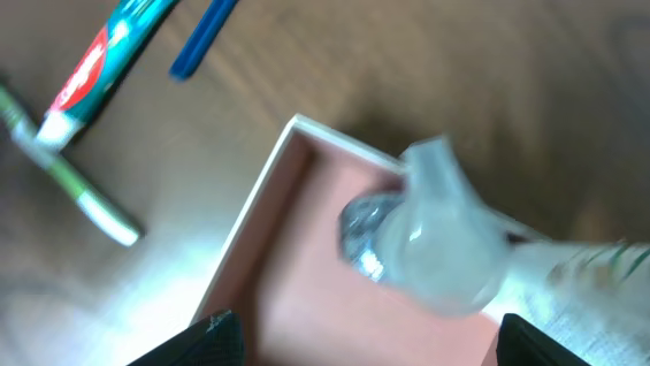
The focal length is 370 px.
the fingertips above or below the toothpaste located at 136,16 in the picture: below
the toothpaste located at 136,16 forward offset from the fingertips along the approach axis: 22.4 cm
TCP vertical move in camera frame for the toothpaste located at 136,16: up
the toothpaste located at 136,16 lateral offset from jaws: left: 16.6 cm
